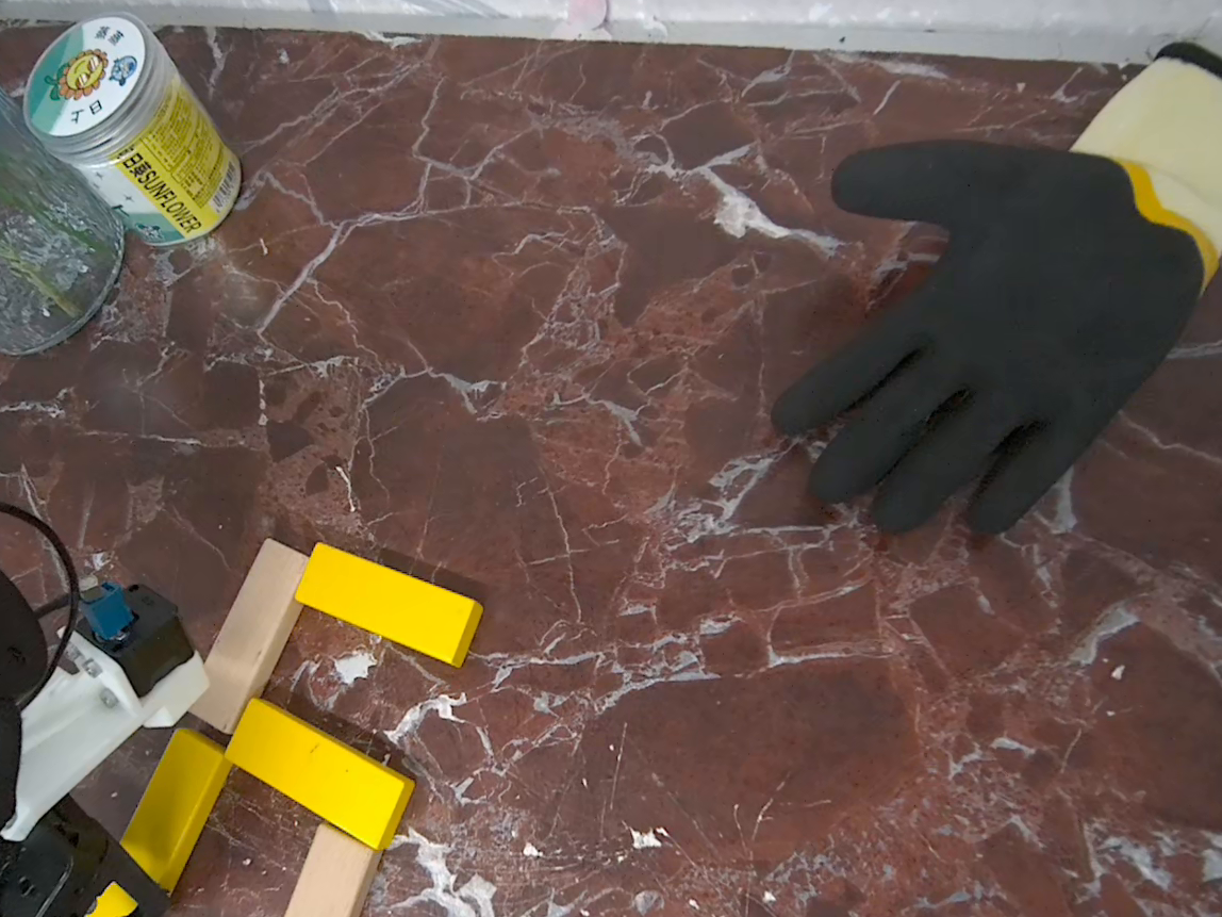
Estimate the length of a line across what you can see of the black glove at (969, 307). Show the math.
Real span ≈ 23.1 cm
Endpoints: (832, 502), (1127, 85)
Apparent span = √((1127 - 832)² + (502 - 85)²) = 511 px
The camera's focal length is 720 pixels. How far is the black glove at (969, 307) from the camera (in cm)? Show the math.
Distance = focal length × real span / apparent span = 720 × 23.1 / 511 = 32.5 cm
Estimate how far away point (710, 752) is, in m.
0.31
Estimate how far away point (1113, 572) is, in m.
0.29
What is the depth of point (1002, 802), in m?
0.28
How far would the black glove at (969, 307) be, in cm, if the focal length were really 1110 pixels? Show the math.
Distance = focal length × real span / apparent span = 1110 × 23.1 / 511 = 50.2 cm
